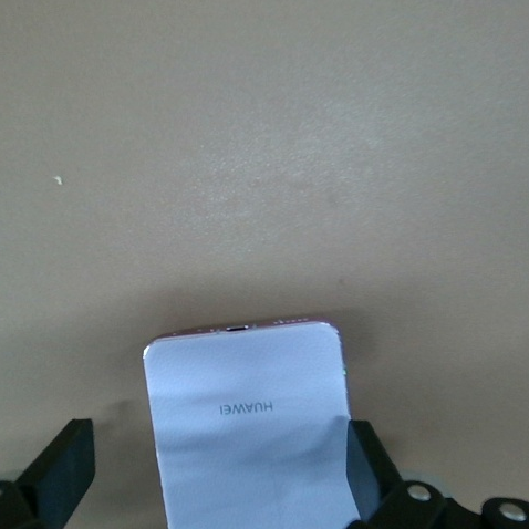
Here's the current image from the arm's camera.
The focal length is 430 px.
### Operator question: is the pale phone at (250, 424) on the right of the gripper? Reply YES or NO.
YES

